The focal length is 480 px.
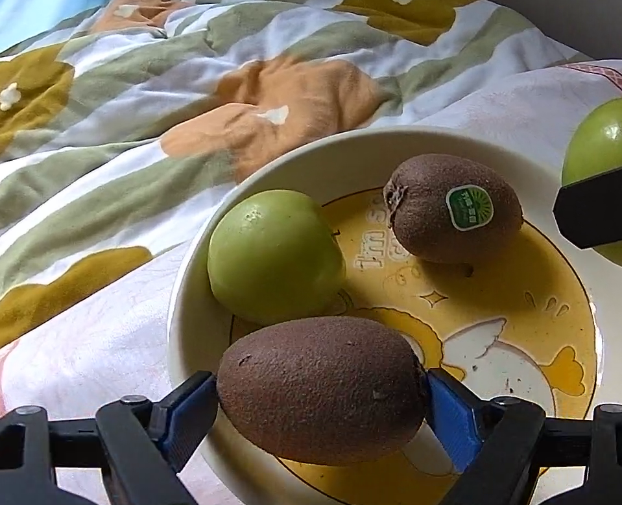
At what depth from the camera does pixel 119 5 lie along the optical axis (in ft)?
2.888

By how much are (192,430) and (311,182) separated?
0.487 feet

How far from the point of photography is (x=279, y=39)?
677mm

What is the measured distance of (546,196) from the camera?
214mm

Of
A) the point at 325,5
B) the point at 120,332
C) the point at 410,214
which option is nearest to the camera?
the point at 410,214

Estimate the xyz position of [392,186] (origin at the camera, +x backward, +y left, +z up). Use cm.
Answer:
(-20.9, -3.6, 2.9)

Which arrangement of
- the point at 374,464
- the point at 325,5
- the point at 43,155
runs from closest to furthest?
the point at 374,464, the point at 43,155, the point at 325,5

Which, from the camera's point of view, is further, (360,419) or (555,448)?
(360,419)

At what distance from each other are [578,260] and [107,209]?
0.477 metres

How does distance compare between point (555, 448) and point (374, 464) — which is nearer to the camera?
point (555, 448)

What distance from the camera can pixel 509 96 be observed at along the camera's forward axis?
30.7cm

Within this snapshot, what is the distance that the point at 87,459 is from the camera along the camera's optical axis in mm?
90

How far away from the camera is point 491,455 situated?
0.253 ft

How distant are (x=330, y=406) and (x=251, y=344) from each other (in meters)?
0.031

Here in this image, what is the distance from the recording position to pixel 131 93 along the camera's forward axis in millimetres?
627

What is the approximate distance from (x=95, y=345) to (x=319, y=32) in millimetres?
591

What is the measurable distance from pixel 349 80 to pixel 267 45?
0.520 ft

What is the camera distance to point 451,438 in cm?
11.1

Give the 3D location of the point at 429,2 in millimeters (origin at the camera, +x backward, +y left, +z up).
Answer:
(-709, -193, 417)

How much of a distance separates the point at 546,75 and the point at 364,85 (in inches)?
12.47

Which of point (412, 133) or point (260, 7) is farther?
point (260, 7)

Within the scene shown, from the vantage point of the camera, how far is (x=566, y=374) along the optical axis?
7.01 inches

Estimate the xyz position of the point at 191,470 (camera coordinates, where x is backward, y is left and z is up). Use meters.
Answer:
(-0.177, 0.049, -0.088)
